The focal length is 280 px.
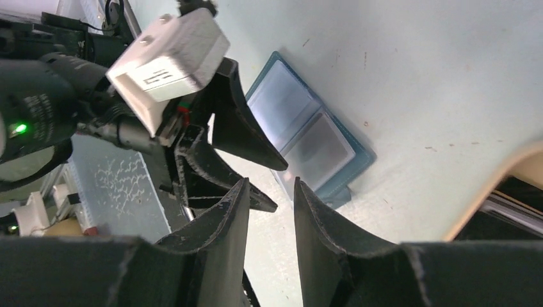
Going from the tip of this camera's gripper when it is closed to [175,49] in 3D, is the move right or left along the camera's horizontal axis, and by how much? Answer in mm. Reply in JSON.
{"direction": "left", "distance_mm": 44}

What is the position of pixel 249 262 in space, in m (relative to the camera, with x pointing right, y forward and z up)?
(-0.033, 0.376, -0.149)

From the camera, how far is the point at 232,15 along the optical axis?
338 millimetres

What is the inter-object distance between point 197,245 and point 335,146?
0.694 ft

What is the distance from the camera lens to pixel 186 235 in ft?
0.252

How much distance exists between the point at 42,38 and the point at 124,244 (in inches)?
10.56

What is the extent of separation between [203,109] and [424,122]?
17.9 cm

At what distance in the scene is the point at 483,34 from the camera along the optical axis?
0.198 metres

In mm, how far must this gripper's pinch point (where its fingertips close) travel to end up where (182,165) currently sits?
73

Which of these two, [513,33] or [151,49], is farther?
[513,33]

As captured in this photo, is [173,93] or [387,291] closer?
[387,291]

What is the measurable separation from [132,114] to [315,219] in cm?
16.3

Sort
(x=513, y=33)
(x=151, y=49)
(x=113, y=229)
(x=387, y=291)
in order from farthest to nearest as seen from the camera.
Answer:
(x=113, y=229) → (x=513, y=33) → (x=151, y=49) → (x=387, y=291)

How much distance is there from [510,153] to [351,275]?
0.218 m

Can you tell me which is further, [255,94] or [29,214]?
[29,214]

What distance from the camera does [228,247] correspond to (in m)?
0.076

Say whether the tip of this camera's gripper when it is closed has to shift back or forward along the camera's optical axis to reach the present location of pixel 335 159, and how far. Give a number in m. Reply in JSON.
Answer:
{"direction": "forward", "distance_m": 0.113}

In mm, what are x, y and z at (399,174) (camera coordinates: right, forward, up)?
(112, 244, -18)

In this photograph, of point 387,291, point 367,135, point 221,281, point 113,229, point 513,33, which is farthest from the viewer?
point 113,229

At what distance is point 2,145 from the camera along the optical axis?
0.448ft

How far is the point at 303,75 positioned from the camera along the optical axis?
0.954 feet

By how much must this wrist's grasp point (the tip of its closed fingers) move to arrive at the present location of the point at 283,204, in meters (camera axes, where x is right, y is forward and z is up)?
(0.013, 0.180, -0.043)

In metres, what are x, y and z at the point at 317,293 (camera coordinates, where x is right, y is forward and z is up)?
(0.012, 0.072, -0.037)

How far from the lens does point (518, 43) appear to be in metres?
0.187

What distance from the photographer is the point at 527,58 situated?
0.608 ft

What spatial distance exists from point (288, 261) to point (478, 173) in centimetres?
22.0

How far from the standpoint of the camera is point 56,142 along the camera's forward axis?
172 mm
